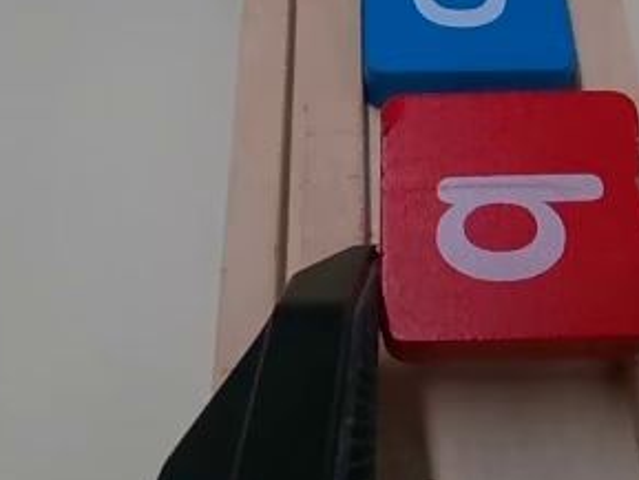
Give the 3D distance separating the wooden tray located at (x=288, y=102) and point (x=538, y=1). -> Approximately 0.042 meters.
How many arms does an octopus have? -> Eight arms
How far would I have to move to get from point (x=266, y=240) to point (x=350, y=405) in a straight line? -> Close to 0.057 meters.
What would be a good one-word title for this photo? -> Blocks
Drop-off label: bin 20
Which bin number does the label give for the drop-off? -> The label says bin 20.
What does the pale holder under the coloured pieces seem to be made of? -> Light-coloured wood
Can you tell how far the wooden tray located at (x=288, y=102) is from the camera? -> Somewhere near 0.135 meters.
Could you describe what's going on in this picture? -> A close-up view shows two painted blocks, one red and one blue, each marked with a pale character, sitting in a light wooden holder. A black gripper finger reaches in from the bottom, right beside the red block. A plain pale grey surface fills the left side.
